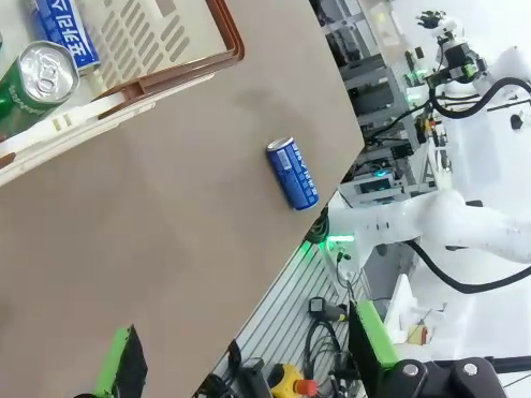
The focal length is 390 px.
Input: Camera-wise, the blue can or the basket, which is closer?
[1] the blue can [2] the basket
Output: 2
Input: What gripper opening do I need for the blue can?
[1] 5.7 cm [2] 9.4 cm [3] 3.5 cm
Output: 1
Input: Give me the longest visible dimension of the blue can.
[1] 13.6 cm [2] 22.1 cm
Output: 1
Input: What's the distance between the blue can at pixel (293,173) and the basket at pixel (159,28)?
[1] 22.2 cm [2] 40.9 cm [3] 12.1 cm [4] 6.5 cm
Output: 2
